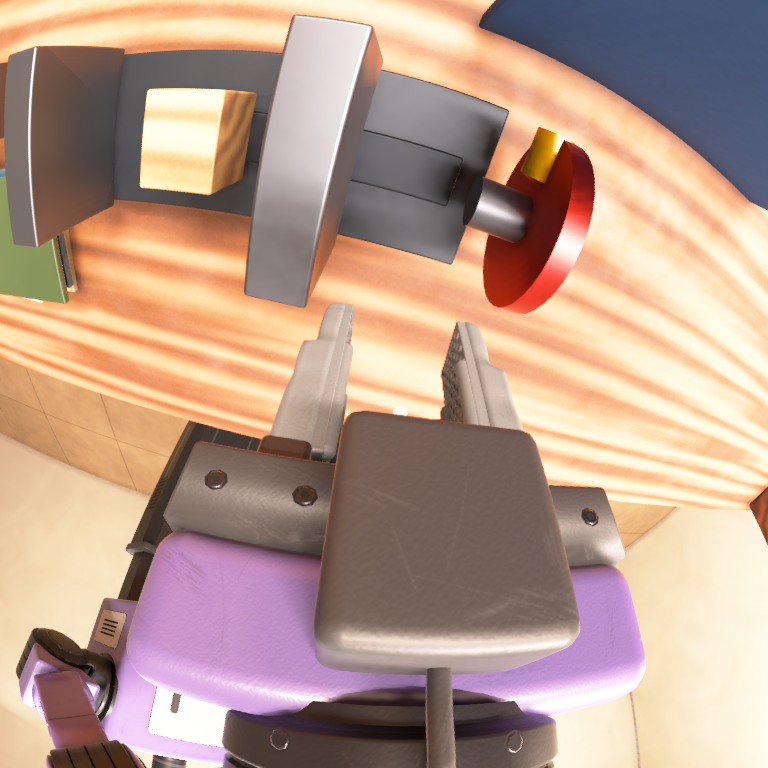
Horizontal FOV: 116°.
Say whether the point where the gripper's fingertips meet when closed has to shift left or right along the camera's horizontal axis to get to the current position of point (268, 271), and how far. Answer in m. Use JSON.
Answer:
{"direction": "left", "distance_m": 0.059}

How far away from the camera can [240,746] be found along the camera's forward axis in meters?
0.035

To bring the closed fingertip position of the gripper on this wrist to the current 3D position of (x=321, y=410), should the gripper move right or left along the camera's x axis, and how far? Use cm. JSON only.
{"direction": "left", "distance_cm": 2.3}

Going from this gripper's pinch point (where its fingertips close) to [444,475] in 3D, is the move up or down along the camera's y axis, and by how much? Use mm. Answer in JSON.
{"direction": "down", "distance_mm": 30}

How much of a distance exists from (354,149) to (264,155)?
7.0 cm

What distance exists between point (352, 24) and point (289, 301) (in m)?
0.125

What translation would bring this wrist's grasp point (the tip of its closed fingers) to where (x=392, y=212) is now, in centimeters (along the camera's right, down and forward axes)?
(-0.1, -9.8, 8.2)

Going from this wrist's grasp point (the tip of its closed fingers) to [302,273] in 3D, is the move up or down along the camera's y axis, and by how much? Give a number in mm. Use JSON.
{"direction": "up", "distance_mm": 31}

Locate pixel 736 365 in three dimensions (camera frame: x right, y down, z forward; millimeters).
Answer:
(433, -23, 322)

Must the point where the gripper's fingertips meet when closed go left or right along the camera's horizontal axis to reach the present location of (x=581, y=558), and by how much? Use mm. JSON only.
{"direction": "right", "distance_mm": 33}

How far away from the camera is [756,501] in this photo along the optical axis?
0.523 meters

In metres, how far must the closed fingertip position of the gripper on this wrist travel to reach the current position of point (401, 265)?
0.149

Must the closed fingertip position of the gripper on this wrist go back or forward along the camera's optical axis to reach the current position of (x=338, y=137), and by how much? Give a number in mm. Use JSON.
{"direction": "back", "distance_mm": 33}

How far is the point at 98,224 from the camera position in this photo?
0.257 metres

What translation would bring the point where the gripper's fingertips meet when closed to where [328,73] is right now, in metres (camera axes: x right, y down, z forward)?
(-0.027, -0.097, -0.050)

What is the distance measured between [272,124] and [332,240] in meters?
0.097

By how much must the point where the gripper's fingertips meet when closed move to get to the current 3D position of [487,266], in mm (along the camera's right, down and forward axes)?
(56, -53, 60)

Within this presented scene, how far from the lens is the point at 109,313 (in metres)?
0.318

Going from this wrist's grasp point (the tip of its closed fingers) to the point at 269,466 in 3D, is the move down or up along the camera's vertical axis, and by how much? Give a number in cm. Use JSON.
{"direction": "down", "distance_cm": 3.4}

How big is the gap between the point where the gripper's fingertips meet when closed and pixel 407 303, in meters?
0.159
